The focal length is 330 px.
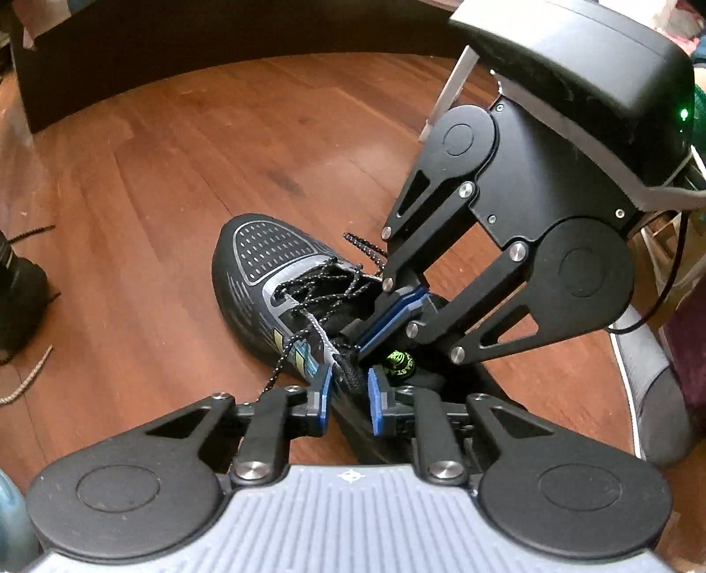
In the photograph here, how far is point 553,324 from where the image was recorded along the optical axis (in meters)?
0.110

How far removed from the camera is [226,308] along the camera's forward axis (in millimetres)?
233

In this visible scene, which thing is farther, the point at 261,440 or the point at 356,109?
the point at 356,109

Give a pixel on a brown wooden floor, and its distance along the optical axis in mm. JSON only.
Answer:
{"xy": [176, 154], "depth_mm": 357}

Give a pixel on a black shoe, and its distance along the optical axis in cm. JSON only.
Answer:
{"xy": [260, 273], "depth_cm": 21.9}

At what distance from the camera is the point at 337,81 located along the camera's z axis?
0.575 meters

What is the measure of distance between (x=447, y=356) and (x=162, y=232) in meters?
0.288

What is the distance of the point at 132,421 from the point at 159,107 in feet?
1.603

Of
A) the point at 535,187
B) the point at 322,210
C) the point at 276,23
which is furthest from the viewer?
the point at 276,23

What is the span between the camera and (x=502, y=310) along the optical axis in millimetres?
125

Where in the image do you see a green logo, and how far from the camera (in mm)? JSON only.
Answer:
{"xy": [399, 365], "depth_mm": 163}

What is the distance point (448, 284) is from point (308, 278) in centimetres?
17.4

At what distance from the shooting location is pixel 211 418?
0.080 m

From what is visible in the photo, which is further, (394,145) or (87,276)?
(394,145)

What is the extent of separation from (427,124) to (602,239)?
49.5cm

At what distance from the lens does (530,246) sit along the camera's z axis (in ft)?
0.403

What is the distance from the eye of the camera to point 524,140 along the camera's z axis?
0.403 feet

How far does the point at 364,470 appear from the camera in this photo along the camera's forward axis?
5.7cm

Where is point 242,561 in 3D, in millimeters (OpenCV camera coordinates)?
(-15, 38, 33)

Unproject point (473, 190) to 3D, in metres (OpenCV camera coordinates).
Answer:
(0.058, -0.048, 0.142)

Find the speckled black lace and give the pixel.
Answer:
[324,297]
